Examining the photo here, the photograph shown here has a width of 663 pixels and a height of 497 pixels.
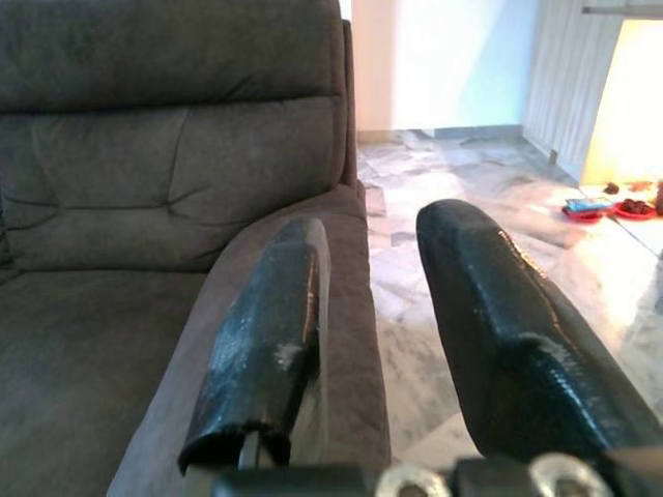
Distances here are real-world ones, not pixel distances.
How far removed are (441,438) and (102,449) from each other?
72.0 centimetres

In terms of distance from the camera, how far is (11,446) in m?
0.485

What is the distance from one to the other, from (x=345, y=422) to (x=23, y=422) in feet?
1.375

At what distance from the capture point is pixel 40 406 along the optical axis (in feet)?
1.722

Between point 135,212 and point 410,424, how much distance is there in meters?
0.771

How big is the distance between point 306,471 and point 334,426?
0.348 m

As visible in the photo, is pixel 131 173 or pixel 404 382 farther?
pixel 404 382

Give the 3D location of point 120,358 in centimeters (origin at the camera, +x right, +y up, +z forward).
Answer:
(-30.3, -17.3, 58.9)

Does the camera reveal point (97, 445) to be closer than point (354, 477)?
No

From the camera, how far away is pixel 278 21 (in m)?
0.705

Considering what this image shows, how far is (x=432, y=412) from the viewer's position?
99.8cm

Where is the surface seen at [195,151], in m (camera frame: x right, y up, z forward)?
(-0.256, 0.161, 0.774)

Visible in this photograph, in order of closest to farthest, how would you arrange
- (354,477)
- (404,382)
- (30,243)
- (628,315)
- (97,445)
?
(354,477) < (97,445) < (30,243) < (404,382) < (628,315)

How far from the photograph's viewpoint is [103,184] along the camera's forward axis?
0.810 meters

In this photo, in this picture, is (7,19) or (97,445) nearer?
(97,445)

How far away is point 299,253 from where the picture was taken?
0.233ft

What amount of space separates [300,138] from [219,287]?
0.313m

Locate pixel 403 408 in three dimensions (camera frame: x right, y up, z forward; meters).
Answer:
(0.175, -0.418, 1.011)

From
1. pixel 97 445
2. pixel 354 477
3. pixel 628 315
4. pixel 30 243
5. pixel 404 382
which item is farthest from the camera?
pixel 628 315

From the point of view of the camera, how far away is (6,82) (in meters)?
0.787

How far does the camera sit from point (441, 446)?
36.14 inches

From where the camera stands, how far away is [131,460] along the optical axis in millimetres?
401

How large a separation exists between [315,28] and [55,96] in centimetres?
51.2
